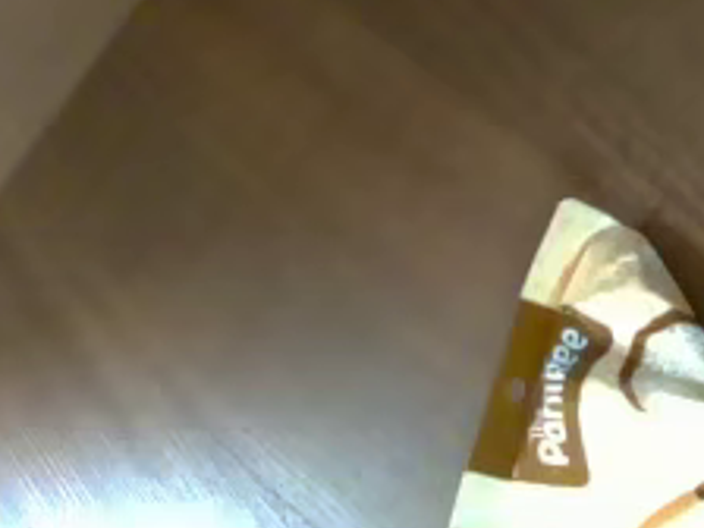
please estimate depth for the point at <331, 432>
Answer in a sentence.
The camera sees the point at <331, 432> at a depth of 47.2 centimeters.
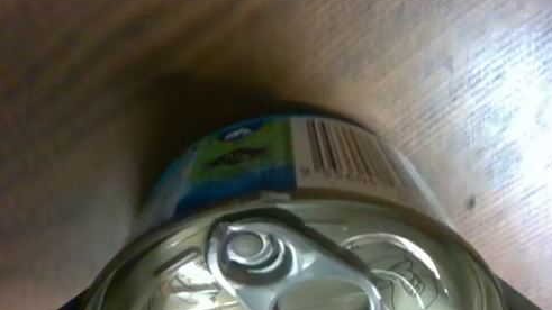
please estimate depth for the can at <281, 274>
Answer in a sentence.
The camera sees the can at <281, 274> at a depth of 6.1 centimeters.
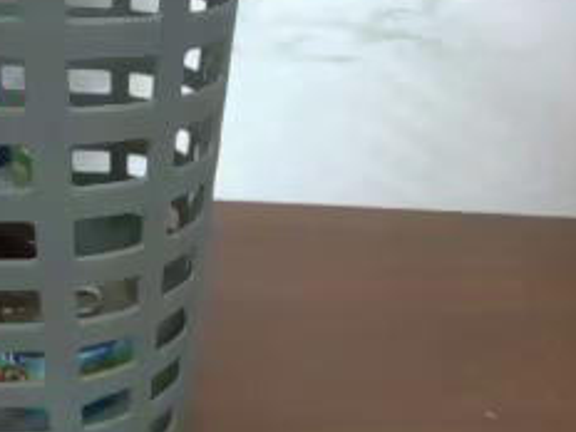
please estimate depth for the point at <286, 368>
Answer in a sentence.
The camera sees the point at <286, 368> at a depth of 42.7 centimeters.
